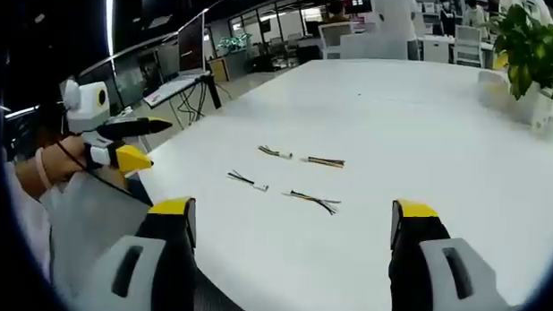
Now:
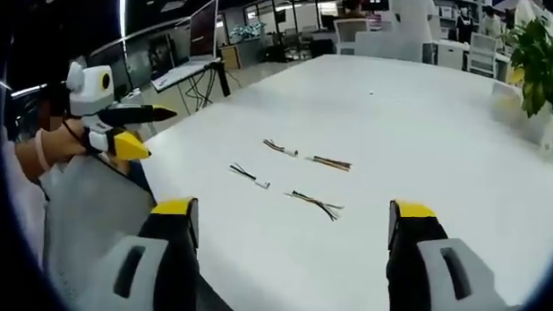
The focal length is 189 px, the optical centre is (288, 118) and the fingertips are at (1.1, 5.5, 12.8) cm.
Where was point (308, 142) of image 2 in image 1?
[301, 144]
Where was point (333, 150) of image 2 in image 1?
[326, 150]
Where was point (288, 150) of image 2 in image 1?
[283, 153]
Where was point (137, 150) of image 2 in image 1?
[139, 161]
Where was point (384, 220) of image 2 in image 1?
[386, 219]
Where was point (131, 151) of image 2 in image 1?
[133, 163]
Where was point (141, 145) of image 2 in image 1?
[144, 156]
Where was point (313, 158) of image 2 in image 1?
[307, 159]
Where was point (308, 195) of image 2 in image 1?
[306, 194]
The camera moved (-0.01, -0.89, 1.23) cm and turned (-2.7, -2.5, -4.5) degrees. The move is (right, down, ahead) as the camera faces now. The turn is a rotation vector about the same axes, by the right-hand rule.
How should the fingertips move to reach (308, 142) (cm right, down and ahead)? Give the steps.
In image 1: (301, 144)
Lens distortion: small
Corrected for the turn = (301, 144) rotated by (2.7, 2.5, 4.5) degrees = (307, 136)
Shift in y = 136 - 142 = -6 px, too small to triangulate
Depth ≈ 37.7 cm
Right of the camera = (x - centre x) × depth / focal length = (308 - 288) × 37.7 / 189 = 4.0 cm
Down from the camera = (y - centre y) × depth / focal length = (142 - 118) × 37.7 / 189 = 4.8 cm
Offset = (right, down, depth) - fingertips = (4.0, 4.8, 37.7) - (1.1, 5.5, 12.8) = (2.9, -0.7, 24.9) cm
Is that point where the fingertips would close? no
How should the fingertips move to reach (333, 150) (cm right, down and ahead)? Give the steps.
In image 1: (326, 150)
Lens distortion: small
Corrected for the turn = (326, 150) rotated by (2.7, 2.5, 4.5) degrees = (332, 144)
Shift in y = 144 - 150 = -6 px, too small to triangulate
Depth ≈ 34.2 cm
Right of the camera ≈ 8.3 cm
Down from the camera ≈ 5.9 cm
Offset = (right, down, depth) - fingertips = (8.3, 5.9, 34.2) - (1.1, 5.5, 12.8) = (7.2, 0.4, 21.4) cm
Is that point where the fingertips would close? no
